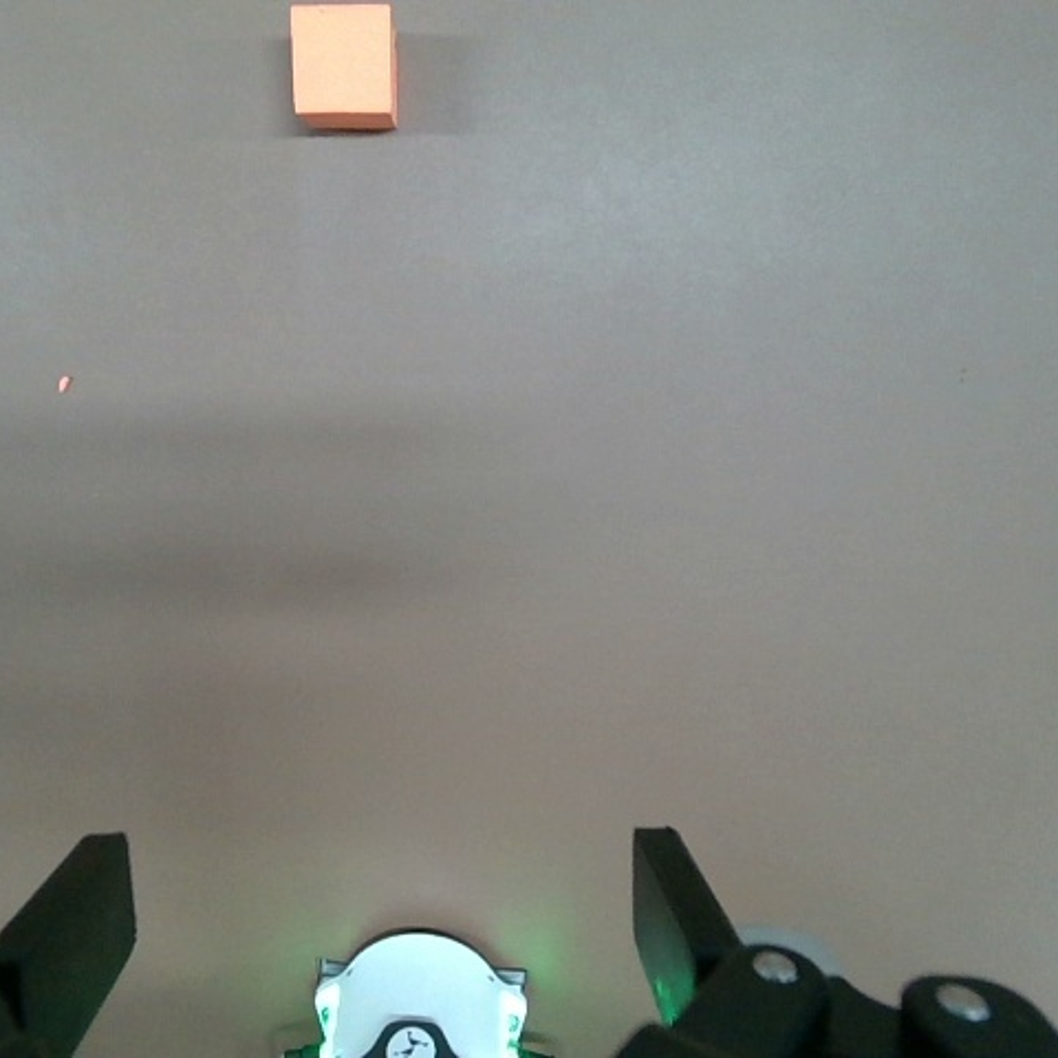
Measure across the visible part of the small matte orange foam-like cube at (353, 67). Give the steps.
Real size ~ 6.2 cm
Opposite edges: (294, 67), (395, 67)
Apparent size = 395 - 294 = 101 px
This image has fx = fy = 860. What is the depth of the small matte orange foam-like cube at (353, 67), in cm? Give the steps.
Distance = focal length * real size / apparent size = 860 * 6.2 / 101 = 52.8 cm
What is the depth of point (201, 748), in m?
0.712
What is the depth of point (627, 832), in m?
0.713
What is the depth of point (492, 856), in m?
0.726
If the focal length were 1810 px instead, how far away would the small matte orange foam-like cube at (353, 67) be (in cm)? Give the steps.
Distance = focal length * real size / apparent size = 1810 * 6.2 / 101 = 111.1 cm
